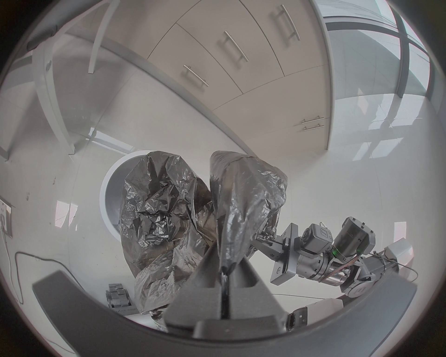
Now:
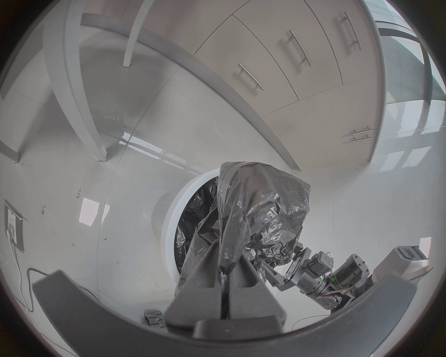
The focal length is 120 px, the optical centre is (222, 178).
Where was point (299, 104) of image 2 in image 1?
[244, 97]
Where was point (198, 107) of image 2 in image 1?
[151, 105]
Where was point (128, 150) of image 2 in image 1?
[90, 144]
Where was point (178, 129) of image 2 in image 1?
[131, 125]
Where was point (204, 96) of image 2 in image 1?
[158, 94]
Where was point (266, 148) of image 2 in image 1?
[222, 139]
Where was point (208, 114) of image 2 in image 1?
[160, 110]
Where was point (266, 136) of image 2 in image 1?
[222, 128]
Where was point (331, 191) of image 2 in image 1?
[288, 178]
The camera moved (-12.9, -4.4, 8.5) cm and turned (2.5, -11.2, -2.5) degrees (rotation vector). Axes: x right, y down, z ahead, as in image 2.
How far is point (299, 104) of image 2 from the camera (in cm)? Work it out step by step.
In image 1: (244, 97)
Lens distortion: too large to triangulate
Estimated depth ≈ 46.4 cm
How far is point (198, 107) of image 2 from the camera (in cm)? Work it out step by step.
In image 1: (151, 105)
Lens distortion: too large to triangulate
Estimated depth ≈ 47.3 cm
